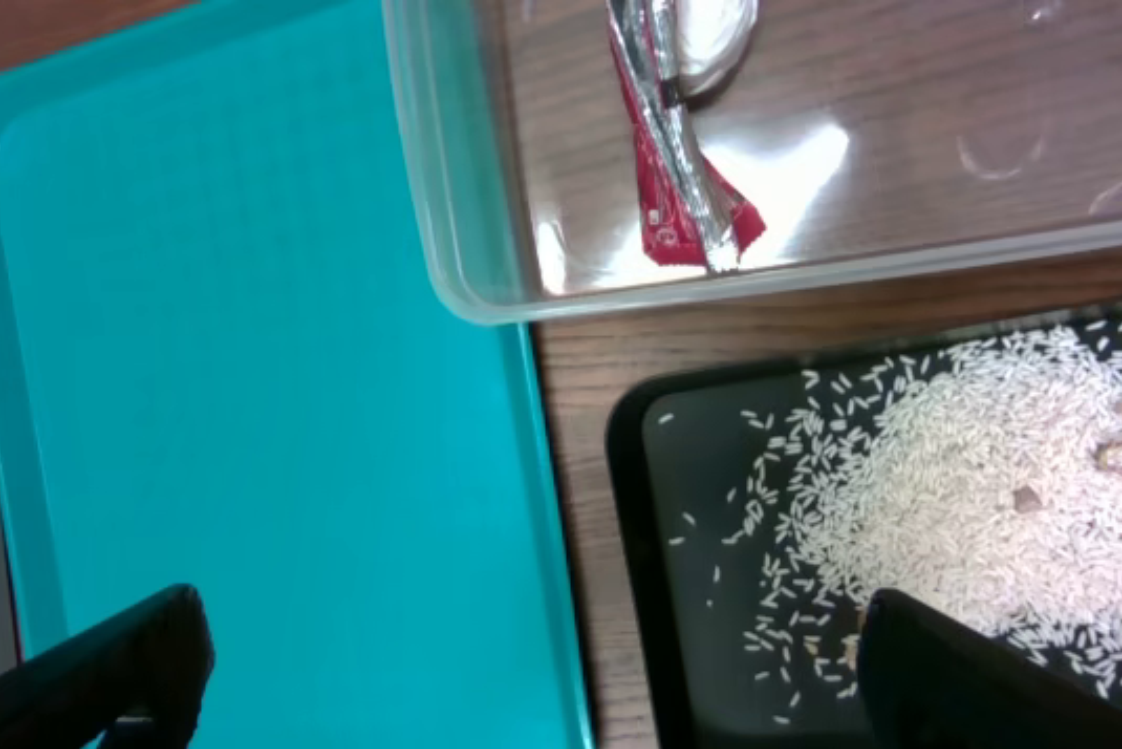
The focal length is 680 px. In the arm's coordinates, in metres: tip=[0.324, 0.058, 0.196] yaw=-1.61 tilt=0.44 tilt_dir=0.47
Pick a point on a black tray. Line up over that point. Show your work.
Black tray: at (678, 460)
Spot straight below the gripper: (637, 434)
Offset right in the picture ~ 0.017 m
Offset up in the picture ~ -0.011 m
Picture right, in the arm's axes = (cos(yaw), sin(yaw)) = (cos(-1.61), sin(-1.61)) = (-0.039, -0.999)
Picture up, in the arm's axes = (-sin(yaw), cos(yaw)) = (0.999, -0.039)
Move = offset right * picture right + offset up * picture up = 0.017 * (-0.039, -0.999) + (-0.011) * (0.999, -0.039) = (-0.012, -0.017) m
Goal = tip + move = (0.324, 0.058) + (-0.012, -0.017) = (0.312, 0.041) m
Length of the move = sqrt((-0.012)**2 + (-0.017)**2) = 0.021 m
Lined up before the move (within 0.02 m)? 0.021 >= 0.02, so no
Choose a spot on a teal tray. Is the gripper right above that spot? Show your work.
Teal tray: at (269, 437)
Spot straight below the gripper: (637, 434)
Offset right in the picture ~ -0.179 m
Offset up in the picture ~ -0.010 m
Picture right, in the arm's axes = (cos(yaw), sin(yaw)) = (cos(-1.61), sin(-1.61)) = (-0.039, -0.999)
Picture up, in the arm's axes = (-sin(yaw), cos(yaw)) = (0.999, -0.039)
Move = offset right * picture right + offset up * picture up = -0.179 * (-0.039, -0.999) + (-0.010) * (0.999, -0.039) = (-0.003, 0.179) m
Goal = tip + move = (0.324, 0.058) + (-0.003, 0.179) = (0.321, 0.237) m
Length of the move = sqrt((-0.003)**2 + 0.179**2) = 0.179 m
Lined up (within 0.02 m)? 0.179 >= 0.02, so no
